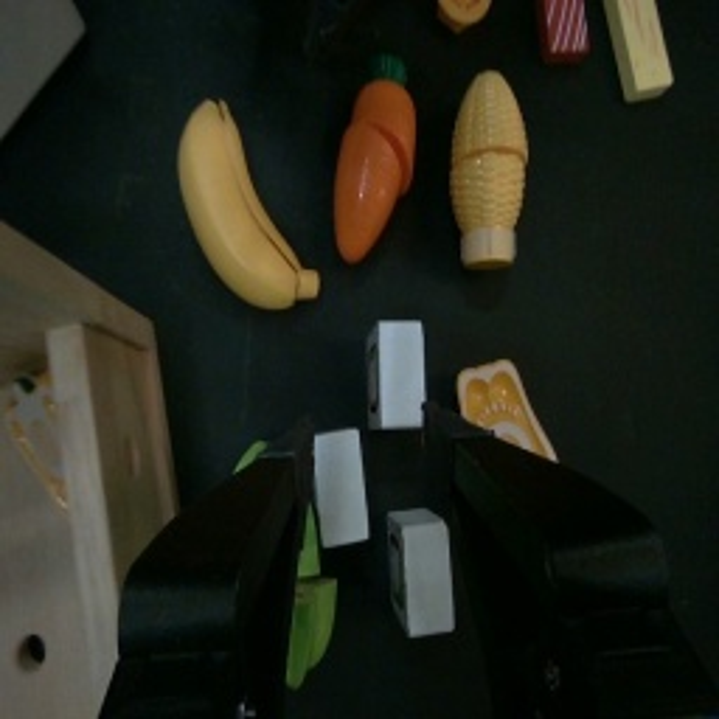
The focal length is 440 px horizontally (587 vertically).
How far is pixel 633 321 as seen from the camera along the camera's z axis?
24.7cm

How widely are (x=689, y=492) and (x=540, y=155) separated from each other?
0.165 meters

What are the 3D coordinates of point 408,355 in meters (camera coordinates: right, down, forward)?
(0.022, -0.003, 0.201)

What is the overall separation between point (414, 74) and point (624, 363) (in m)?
0.170

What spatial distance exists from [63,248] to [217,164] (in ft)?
0.280

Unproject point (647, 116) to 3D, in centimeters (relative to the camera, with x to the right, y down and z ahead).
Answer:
(17.1, -11.0, 26.0)

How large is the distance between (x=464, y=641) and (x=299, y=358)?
13.6cm

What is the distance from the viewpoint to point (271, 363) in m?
0.222

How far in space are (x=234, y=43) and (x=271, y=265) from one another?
10.4cm

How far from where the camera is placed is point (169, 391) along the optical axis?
216mm

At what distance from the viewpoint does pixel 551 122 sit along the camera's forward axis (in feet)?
0.827

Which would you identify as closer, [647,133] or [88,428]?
[88,428]

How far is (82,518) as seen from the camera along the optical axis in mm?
138

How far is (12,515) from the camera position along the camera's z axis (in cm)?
18.9

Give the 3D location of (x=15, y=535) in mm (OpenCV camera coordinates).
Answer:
(-150, 56, 189)

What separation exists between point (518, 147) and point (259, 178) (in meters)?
0.131

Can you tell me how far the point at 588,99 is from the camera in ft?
0.839

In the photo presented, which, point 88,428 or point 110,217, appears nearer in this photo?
point 88,428

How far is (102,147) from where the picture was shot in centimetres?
22.2

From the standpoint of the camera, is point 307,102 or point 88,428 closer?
point 88,428

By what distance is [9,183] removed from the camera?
0.216m
